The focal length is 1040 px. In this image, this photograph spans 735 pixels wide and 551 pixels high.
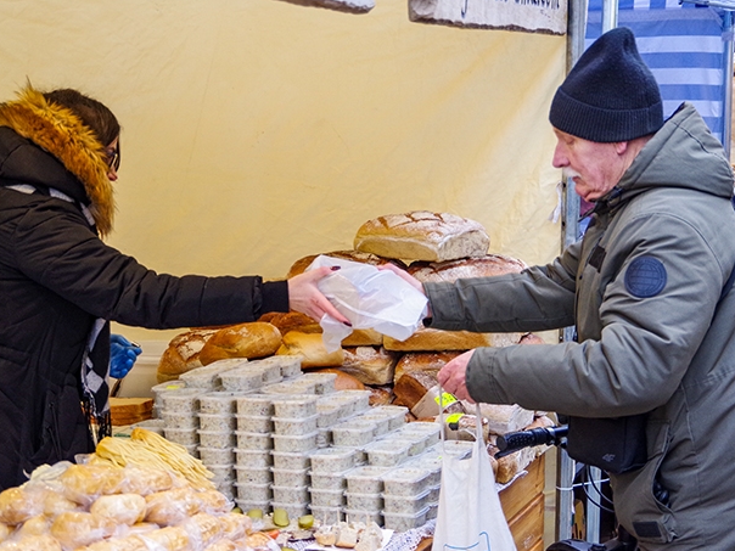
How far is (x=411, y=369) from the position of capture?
439 cm

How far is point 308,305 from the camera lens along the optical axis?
323 centimetres

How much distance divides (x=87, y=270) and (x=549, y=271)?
1.49 m

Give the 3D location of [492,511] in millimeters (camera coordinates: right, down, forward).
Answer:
(369, 700, 3111)

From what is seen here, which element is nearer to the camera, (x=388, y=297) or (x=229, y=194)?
(x=388, y=297)

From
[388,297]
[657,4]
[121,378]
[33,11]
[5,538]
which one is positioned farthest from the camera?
[657,4]

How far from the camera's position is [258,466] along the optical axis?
11.0 ft

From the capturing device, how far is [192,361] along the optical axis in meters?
4.33

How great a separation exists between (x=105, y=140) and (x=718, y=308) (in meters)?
1.88

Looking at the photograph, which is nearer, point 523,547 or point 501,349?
point 501,349

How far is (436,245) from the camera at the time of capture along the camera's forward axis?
437 centimetres

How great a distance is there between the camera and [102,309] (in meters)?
3.04

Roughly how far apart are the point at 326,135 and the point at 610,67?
2.58 metres

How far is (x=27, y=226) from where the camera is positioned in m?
3.05

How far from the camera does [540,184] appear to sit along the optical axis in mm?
4795

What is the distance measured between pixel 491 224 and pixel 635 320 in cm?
246

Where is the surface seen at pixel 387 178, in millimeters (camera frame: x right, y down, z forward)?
(99, -481, 5169)

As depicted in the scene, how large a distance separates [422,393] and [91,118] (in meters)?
1.82

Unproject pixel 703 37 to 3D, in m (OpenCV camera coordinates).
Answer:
(2.46, -1.75, 7.76)

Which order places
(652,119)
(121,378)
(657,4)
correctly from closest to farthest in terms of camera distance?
(652,119)
(121,378)
(657,4)

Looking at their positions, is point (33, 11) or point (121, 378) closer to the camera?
point (121, 378)

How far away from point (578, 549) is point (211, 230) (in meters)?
2.65

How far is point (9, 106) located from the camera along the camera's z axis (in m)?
3.17
